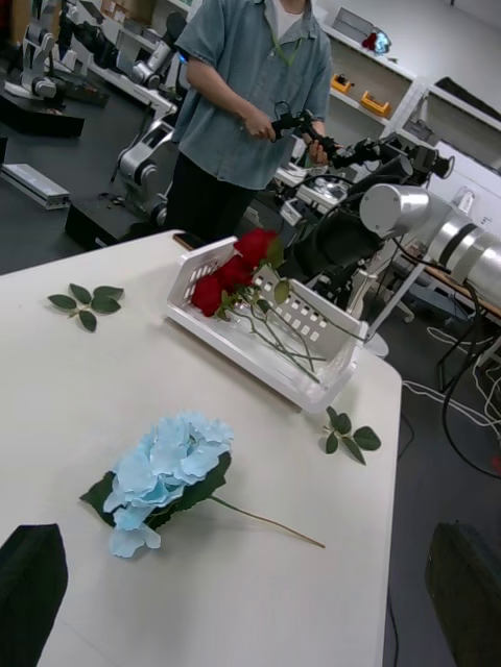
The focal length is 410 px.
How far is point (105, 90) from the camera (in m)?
5.454
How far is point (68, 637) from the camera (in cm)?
34.0
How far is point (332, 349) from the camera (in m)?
0.914
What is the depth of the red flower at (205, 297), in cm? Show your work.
True size ≈ 6.6 cm
Edge pixels: (197, 307), (219, 282)
Size in pixels = sqrt((219 - 197)^2 + (307 - 282)^2) = 33 px
Depth = focal length * true size / size in pixels = 410 * 6.6 / 33 = 82.0 cm
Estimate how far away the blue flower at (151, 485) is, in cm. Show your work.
True size ≈ 16.2 cm
Edge pixels: (109, 543), (203, 415)
Size in pixels = sqrt((203 - 109)^2 + (543 - 415)^2) = 159 px
Depth = focal length * true size / size in pixels = 410 * 16.2 / 159 = 41.8 cm
